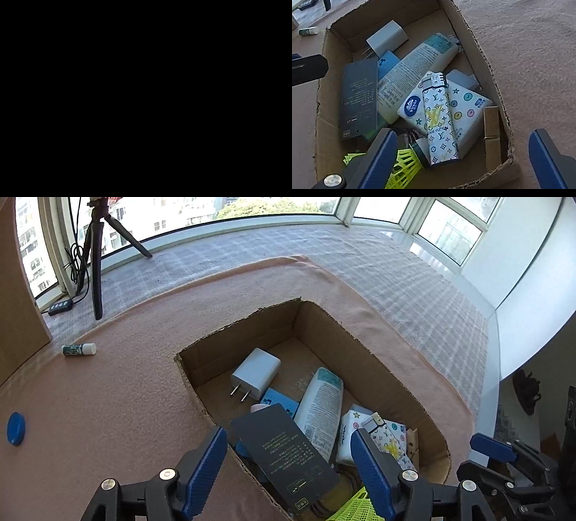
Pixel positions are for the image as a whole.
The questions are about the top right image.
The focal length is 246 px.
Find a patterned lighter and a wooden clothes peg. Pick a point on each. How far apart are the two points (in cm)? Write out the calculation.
Patterned lighter: at (439, 123), depth ≈ 18.9 cm
Wooden clothes peg: at (493, 135), depth ≈ 18.5 cm
Gap across the image ≈ 4.3 cm
Depth gap = 18.9 - 18.5 = 0.4 cm
Straight-line distance = √(gap across the image² + depth gap²) = √(4.3² + 0.4²) = 4.3 cm
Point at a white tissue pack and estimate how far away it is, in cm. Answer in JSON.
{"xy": [465, 107], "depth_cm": 20.2}
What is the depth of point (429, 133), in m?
0.189
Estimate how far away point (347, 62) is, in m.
0.319
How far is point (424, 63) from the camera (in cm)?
25.9
